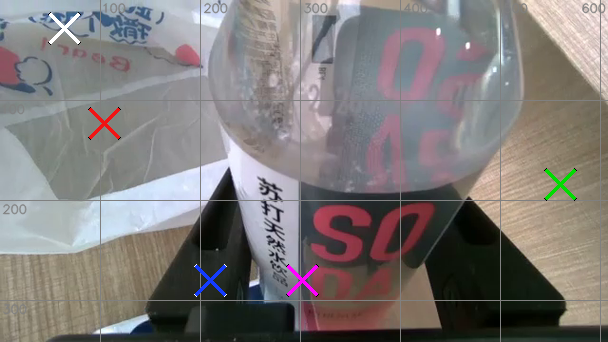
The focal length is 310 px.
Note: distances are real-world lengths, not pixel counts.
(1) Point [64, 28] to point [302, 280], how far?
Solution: 31.8 centimeters
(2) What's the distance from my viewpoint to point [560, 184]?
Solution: 27.2 centimeters
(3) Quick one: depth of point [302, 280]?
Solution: 8.4 centimeters
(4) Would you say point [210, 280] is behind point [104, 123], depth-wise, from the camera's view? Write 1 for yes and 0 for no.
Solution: 0
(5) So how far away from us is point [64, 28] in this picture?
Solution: 26.8 centimeters
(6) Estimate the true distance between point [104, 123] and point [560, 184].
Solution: 39.7 centimeters
